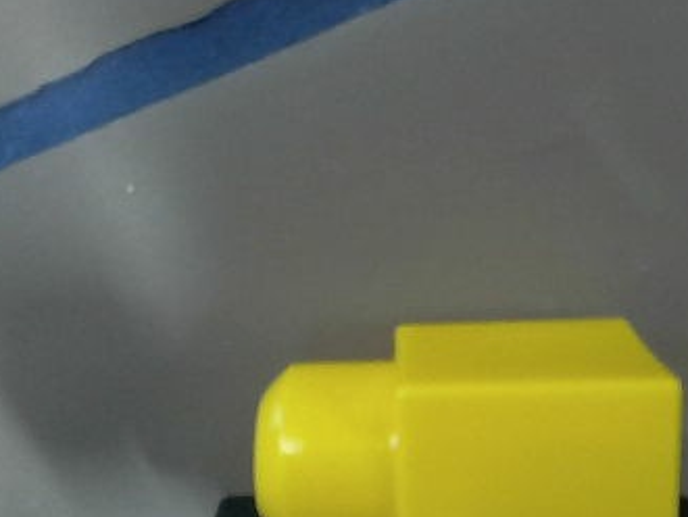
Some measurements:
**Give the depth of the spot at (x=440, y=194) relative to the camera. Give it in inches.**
Depth: 6.2 inches.

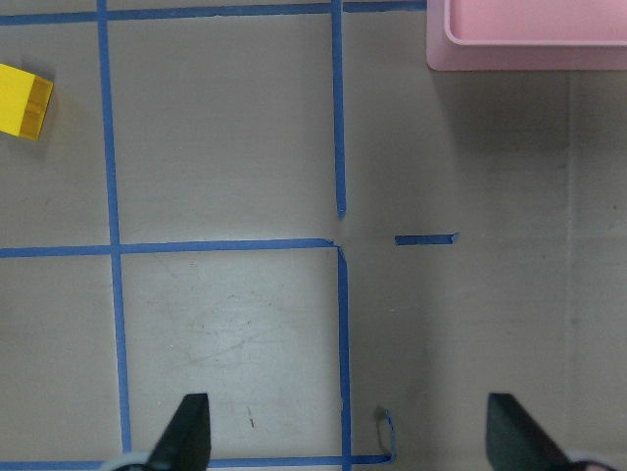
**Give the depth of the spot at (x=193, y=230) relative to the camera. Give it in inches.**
Depth: 18.9 inches.

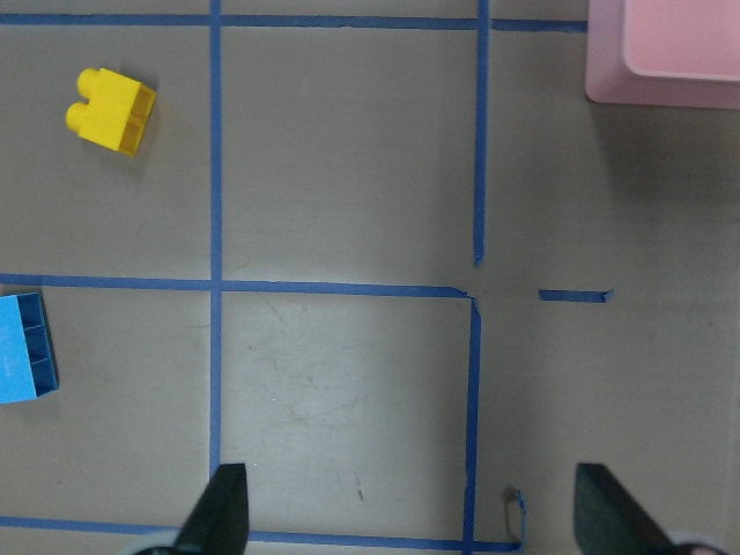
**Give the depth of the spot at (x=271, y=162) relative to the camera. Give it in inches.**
Depth: 19.2 inches.

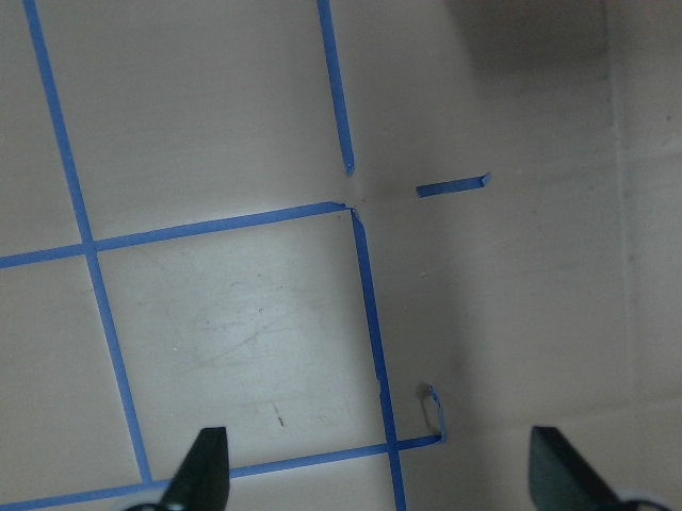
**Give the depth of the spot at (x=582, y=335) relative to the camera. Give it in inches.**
Depth: 18.5 inches.

